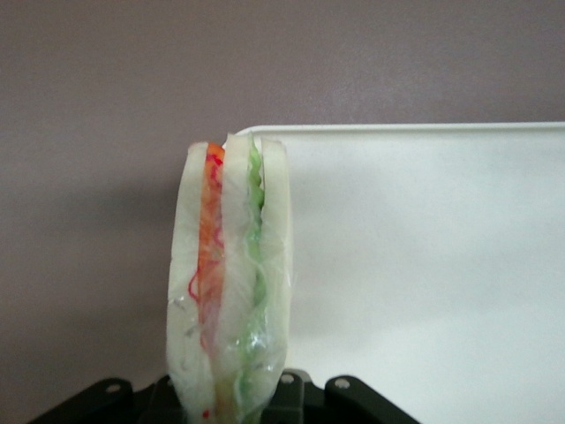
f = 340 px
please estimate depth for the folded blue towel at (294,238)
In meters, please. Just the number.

Folded blue towel not found.

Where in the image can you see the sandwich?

(229,274)

